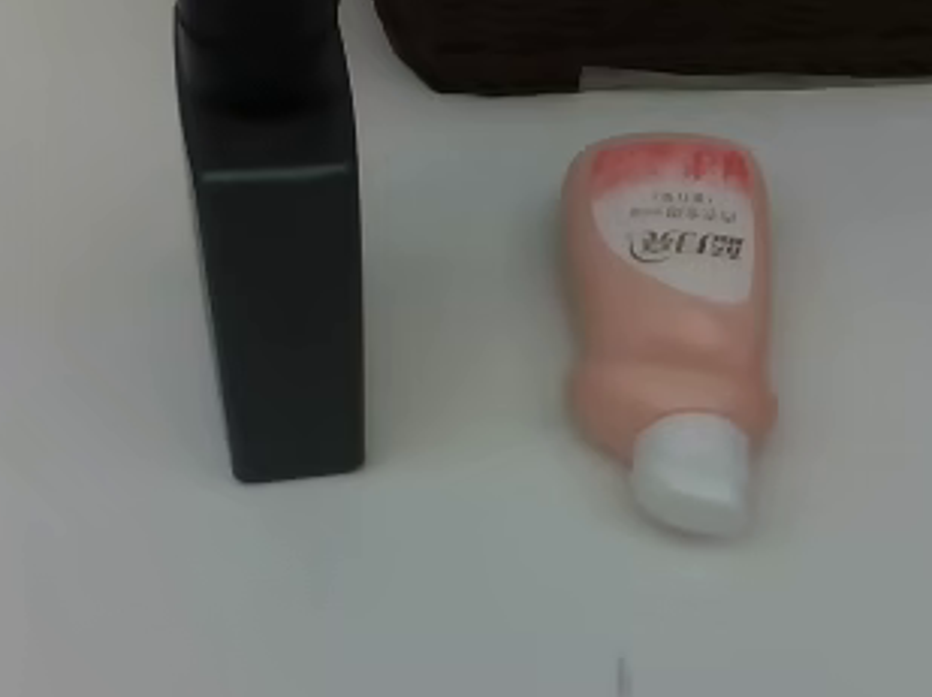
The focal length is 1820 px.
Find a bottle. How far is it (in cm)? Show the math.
Location: (272, 218)
Edges: (188, 170), (353, 153)
Span in the image = sqrt((353 - 188)^2 + (170 - 153)^2) = 166 px
True span: about 3.3 cm
Depth = focal length * true span / span in the image = 1820 * 3.3 / 166 = 36.2 cm
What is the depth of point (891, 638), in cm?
43.4
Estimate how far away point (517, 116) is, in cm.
52.9
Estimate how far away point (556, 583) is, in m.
0.44
